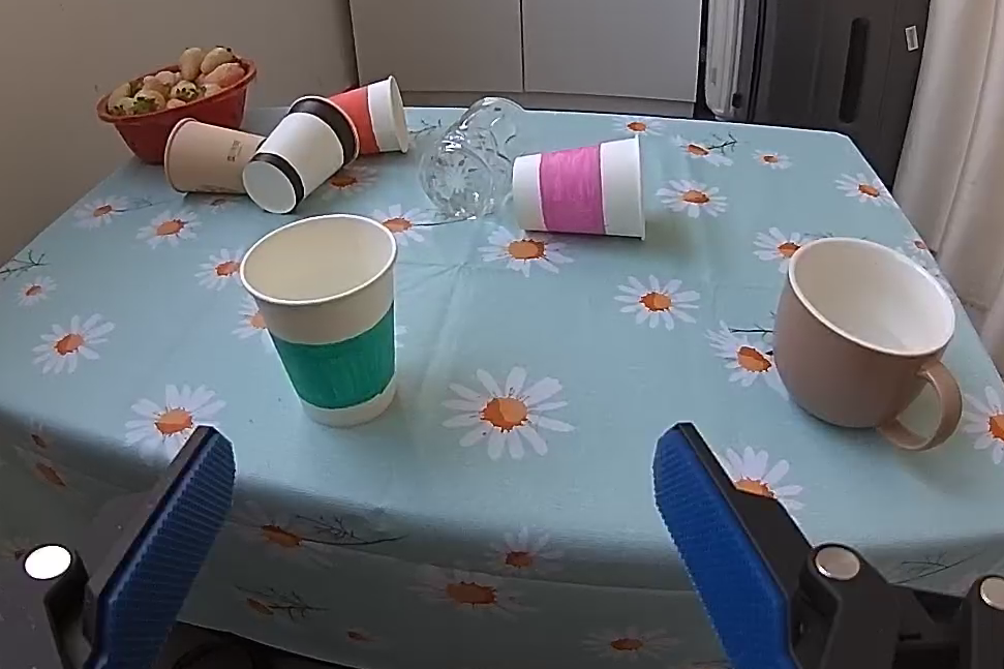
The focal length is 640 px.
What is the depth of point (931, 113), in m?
0.950
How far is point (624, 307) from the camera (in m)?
0.387
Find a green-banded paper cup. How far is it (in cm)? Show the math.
Pixel: (317, 272)
Edge pixels: (316, 420), (318, 217)
Size in pixels = sqrt((318 - 316)^2 + (420 - 217)^2) = 203 px
Real size: about 10.4 cm
Depth = focal length * real size / size in pixels = 640 * 10.4 / 203 = 32.8 cm
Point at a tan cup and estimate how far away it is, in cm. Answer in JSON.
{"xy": [840, 281], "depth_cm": 30.8}
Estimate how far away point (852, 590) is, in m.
0.060
